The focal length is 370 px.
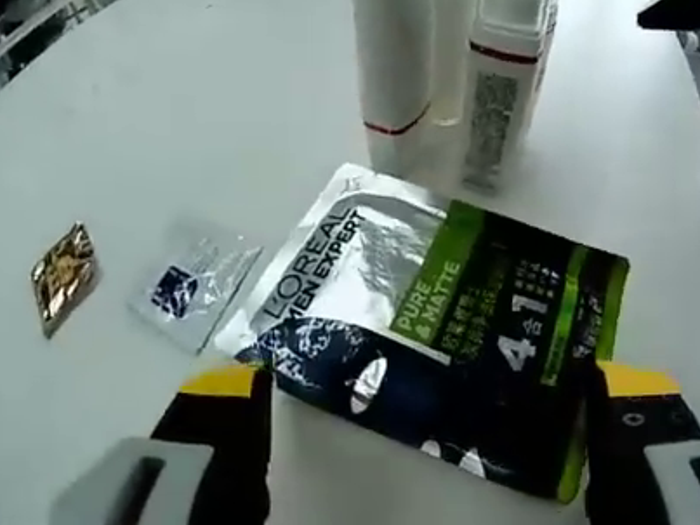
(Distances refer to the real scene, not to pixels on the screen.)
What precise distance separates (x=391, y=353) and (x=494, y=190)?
0.339ft

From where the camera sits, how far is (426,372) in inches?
5.45

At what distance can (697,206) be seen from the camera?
0.155 m

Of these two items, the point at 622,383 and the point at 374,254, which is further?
the point at 374,254

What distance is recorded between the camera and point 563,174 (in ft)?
0.598

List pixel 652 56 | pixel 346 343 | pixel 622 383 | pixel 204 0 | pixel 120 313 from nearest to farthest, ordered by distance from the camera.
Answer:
pixel 622 383 → pixel 346 343 → pixel 120 313 → pixel 652 56 → pixel 204 0

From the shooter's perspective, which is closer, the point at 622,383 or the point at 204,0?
the point at 622,383

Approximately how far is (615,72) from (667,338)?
25.5 cm

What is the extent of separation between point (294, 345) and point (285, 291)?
2.6 centimetres

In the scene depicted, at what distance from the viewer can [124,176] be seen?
0.756ft

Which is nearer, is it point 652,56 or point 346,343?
point 346,343

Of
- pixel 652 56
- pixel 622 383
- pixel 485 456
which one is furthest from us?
pixel 652 56

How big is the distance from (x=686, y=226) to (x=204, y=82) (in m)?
0.385

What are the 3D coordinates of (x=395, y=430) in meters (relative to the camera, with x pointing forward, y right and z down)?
(0.129, 0.014, 0.064)

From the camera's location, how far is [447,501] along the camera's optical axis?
4.52 inches

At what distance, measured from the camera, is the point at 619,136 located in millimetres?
193

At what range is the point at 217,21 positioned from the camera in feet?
1.190

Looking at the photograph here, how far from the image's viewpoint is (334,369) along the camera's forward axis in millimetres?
144

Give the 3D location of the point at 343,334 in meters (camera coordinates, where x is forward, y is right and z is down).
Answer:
(0.151, -0.003, 0.030)

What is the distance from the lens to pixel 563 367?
130mm

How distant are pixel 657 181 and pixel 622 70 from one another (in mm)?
154

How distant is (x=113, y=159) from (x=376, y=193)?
21.9 cm

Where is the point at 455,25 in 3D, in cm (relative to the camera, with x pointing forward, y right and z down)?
(14.6, 4.8, -11.5)
